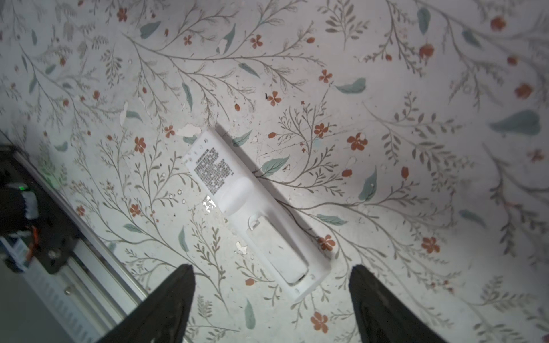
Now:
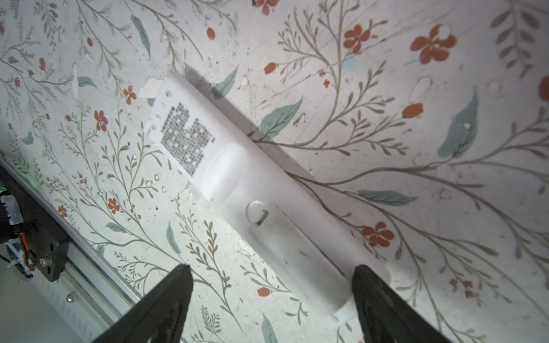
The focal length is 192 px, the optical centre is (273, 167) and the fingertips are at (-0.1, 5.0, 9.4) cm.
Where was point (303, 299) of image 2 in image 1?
[278, 279]
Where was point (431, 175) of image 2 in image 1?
[355, 209]
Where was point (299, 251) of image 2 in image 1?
[278, 246]
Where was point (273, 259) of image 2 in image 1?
[260, 251]
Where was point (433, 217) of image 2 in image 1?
[356, 234]
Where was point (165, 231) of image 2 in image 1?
[178, 233]
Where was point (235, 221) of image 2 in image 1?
[239, 227]
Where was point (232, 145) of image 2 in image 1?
[244, 178]
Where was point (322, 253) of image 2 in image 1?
[292, 248]
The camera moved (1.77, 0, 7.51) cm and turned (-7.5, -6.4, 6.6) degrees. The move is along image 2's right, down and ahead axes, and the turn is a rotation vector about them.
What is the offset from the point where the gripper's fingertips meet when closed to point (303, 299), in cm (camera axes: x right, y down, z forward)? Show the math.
Same point in image 1: (278, 279)
Lens distortion: small
Without the rotation = (278, 279) rotated by (7.5, 6.4, -6.6) degrees = (309, 246)
Parallax in y = 246 - 299 = -53 px
Pixels from centre = 246 - 167 = 79 px
Depth = (focal length · move down - pixels from centre · move ahead) / parallax = (192 · 0 - 79 · 7.51) / (-53) = (0 - 593.29) / (-53) = -593.29 / (-53) = 11.2 cm
Right of the camera ≈ 1.8 cm
Down from the camera ≈ 7.3 cm
From the fingertips = (right, down, depth) - fingertips = (1.8, 7.3, 11.2) - (-0.1, 5.0, 9.4) = (1.9, 2.3, 1.8) cm
Is that point where the fingertips would close? no
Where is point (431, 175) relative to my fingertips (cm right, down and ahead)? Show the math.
Same point in image 1: (355, 209)
Lens distortion: small
Without the rotation = (355, 209) rotated by (7.5, 6.4, -6.6) degrees = (383, 174)
Parallax in x = 383 - 431 = -48 px
Pixels from centre = 383 - 273 = 110 px
Depth = (focal length · move right - pixels from centre · move ahead) / parallax = (192 · 1.77 - 110 · 7.51) / (-48) = (339.84 - 826.1) / (-48) = -486.26 / (-48) = 10.1 cm
Right of the camera = (x - centre x) · depth / focal length = (431 - 273) · 10.1 / 192 = 8.3 cm
Down from the camera = (y - centre y) · depth / focal length = (175 - 167) · 10.1 / 192 = 0.4 cm
From the fingertips = (right, down, depth) - fingertips = (8.3, 0.4, 10.1) - (-0.1, 5.0, 9.4) = (8.4, -4.6, 0.7) cm
Is that point where the fingertips would close? no
